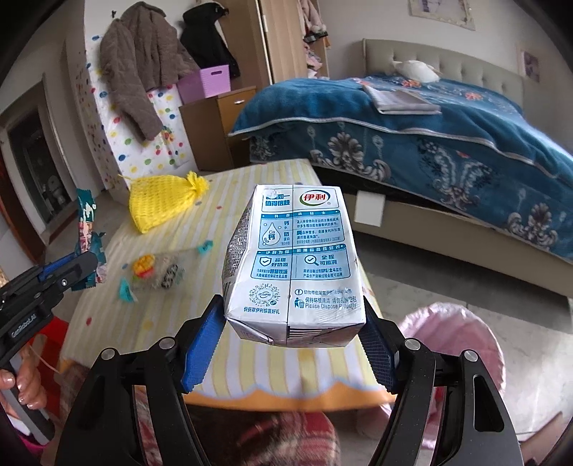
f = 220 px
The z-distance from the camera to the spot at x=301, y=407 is 15.4cm.
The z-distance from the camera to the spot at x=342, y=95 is 42.1cm.
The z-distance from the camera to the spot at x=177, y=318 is 21.5cm.
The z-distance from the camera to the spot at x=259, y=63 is 115.1cm.
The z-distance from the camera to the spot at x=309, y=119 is 45.2cm.
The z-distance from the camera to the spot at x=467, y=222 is 46.4cm.
